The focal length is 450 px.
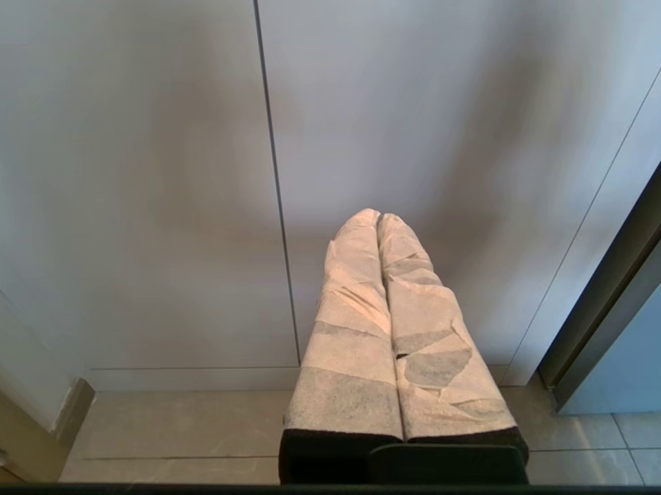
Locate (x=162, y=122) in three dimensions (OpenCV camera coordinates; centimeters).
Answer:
(-20.6, -15.3, 55.1)

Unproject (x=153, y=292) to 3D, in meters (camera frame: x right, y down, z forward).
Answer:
(-0.310, 0.078, 0.782)

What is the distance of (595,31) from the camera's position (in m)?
0.494

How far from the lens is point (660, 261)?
0.668 m

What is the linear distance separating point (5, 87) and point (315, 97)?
347 mm

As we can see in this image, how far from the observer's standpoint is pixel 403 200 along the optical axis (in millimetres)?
656

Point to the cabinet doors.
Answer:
(102, 207)

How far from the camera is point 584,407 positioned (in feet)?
3.225

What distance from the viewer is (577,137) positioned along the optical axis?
58.7cm

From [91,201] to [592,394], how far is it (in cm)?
100.2

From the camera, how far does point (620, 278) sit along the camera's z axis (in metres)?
0.759

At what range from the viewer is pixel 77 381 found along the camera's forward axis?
981 mm

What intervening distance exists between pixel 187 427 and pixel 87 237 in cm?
50.9

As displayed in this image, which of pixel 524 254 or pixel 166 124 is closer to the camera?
pixel 166 124

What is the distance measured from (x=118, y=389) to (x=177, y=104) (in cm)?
75.2

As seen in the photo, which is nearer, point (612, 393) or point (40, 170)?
point (40, 170)

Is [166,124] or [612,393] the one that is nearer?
[166,124]

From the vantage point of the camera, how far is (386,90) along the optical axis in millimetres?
535
